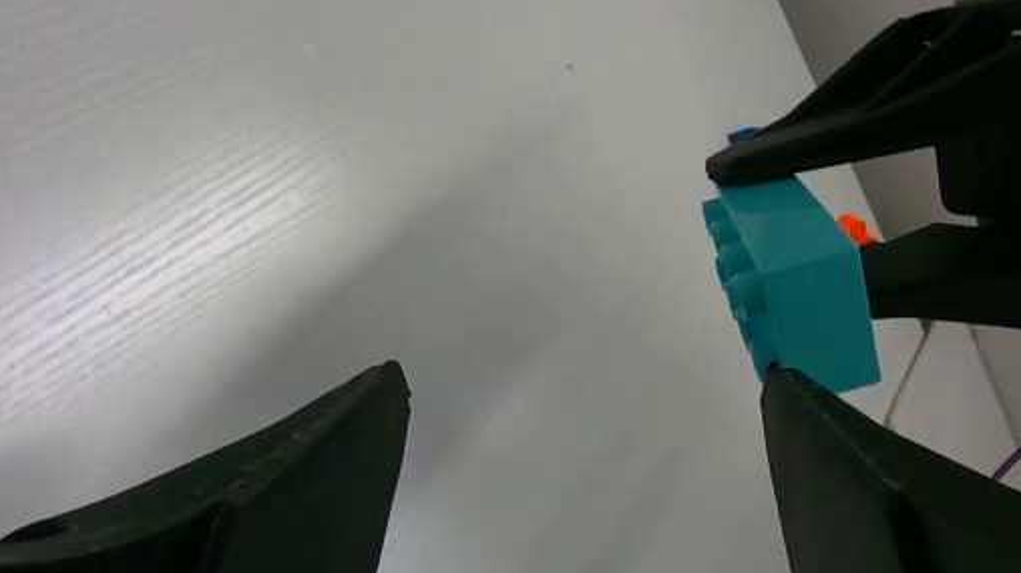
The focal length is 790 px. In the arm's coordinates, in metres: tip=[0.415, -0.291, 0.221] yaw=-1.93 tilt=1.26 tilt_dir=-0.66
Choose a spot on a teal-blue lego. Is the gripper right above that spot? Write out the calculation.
Teal-blue lego: pixel (790, 270)
Where the gripper would land: (218, 447)
Gap right in the picture ~ 0.027 m
Gap up in the picture ~ 0.021 m
Picture right, in the arm's axes = (cos(yaw), sin(yaw)) = (cos(-1.93), sin(-1.93)) = (-0.352, -0.936)
Picture up, in the arm's axes = (-sin(yaw), cos(yaw)) = (0.936, -0.352)
Move = gap right * picture right + gap up * picture up = 0.027 * (-0.352, -0.936) + 0.021 * (0.936, -0.352) = (0.010, -0.033) m
Goal = tip + move = (0.415, -0.291) + (0.010, -0.033) = (0.425, -0.324) m
Length of the move = sqrt(0.010**2 + (-0.033)**2) = 0.034 m
Lined up (within 0.02 m)? 0.034 >= 0.02, so no
